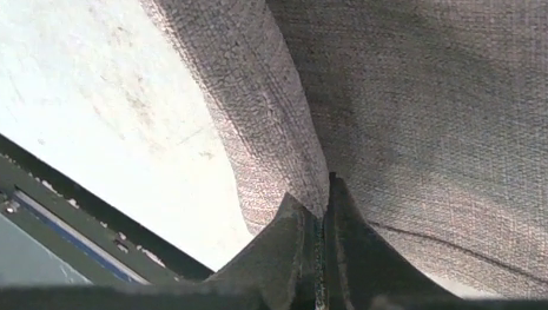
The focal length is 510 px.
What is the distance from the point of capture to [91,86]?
0.243 meters

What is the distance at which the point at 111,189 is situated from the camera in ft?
1.017

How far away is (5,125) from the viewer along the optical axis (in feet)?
1.173

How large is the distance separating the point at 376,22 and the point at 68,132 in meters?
0.221

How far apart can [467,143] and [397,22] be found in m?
0.037

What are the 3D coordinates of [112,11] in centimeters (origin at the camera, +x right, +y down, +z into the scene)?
(-6.0, -5.4, 19.4)

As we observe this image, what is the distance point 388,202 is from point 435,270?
30 millimetres

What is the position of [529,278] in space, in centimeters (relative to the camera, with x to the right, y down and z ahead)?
(7.5, 3.6, 14.3)

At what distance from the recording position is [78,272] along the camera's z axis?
464 mm

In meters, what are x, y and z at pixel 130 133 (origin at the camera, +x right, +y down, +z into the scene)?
(-0.068, -0.010, 0.249)

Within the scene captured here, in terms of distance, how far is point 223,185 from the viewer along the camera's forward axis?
0.224 m

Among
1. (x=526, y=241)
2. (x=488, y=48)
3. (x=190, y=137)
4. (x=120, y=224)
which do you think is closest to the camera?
(x=488, y=48)

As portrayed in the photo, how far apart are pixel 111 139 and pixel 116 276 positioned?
169 millimetres

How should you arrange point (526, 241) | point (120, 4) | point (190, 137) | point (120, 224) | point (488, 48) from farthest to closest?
1. point (120, 224)
2. point (190, 137)
3. point (120, 4)
4. point (526, 241)
5. point (488, 48)

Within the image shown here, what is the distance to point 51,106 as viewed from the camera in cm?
28.9

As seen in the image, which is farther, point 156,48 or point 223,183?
point 223,183

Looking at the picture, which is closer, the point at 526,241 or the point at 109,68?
the point at 526,241

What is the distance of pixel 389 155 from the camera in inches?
5.89

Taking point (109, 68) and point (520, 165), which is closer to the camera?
point (520, 165)

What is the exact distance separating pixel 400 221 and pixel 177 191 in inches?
5.02

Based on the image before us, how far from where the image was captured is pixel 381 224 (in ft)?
0.563

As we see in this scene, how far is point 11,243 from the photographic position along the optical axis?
0.572 m

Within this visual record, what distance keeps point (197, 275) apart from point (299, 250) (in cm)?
22.9
